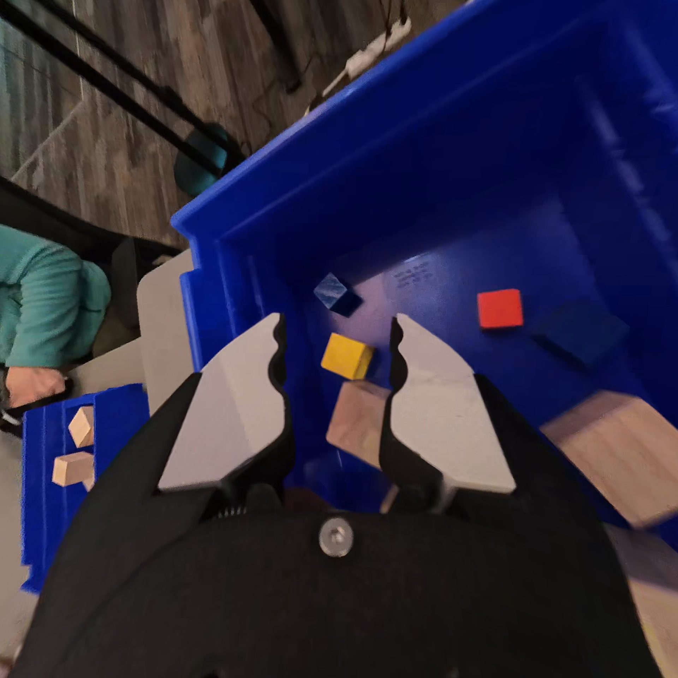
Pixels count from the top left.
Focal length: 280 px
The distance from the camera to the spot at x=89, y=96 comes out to 2.032 meters.
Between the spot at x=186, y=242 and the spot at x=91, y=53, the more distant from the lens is the spot at x=91, y=53.
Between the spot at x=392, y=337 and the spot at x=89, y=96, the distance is 3.143 meters.
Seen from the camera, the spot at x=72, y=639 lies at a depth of 0.041 meters.
